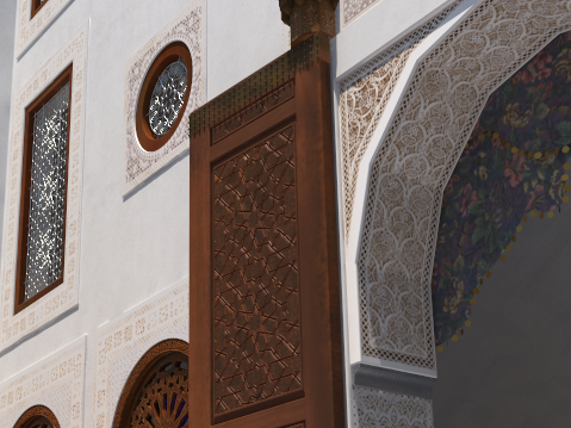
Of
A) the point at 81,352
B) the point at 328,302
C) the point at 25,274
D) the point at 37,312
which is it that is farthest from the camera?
the point at 25,274

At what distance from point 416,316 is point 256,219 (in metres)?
0.52

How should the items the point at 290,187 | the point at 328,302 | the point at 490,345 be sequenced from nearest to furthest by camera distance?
the point at 328,302 < the point at 290,187 < the point at 490,345

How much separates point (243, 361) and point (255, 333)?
0.08 metres

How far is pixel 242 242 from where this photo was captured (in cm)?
291

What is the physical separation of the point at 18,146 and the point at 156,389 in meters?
1.82

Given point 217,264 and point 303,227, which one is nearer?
point 303,227

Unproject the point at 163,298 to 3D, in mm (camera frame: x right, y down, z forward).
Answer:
(-389, 274, 3381)

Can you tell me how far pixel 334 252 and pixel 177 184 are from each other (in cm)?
100

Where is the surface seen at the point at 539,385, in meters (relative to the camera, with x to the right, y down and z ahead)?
(1.24, 0.83, 4.97)

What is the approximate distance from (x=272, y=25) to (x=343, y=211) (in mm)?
784

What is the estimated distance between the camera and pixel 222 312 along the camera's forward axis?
9.49 feet

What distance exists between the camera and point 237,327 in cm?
283

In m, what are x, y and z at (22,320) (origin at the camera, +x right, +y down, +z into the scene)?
(-1.06, 0.43, 4.29)

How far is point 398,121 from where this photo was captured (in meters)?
2.66

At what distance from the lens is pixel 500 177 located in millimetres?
2702

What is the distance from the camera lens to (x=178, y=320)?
3.28 m

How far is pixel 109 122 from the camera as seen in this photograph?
4.04 meters

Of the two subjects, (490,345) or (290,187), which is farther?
(490,345)

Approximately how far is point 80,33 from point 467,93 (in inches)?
86.5

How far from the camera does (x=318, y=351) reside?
100 inches

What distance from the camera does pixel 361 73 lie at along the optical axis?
9.16 feet

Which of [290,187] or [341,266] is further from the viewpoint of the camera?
[290,187]
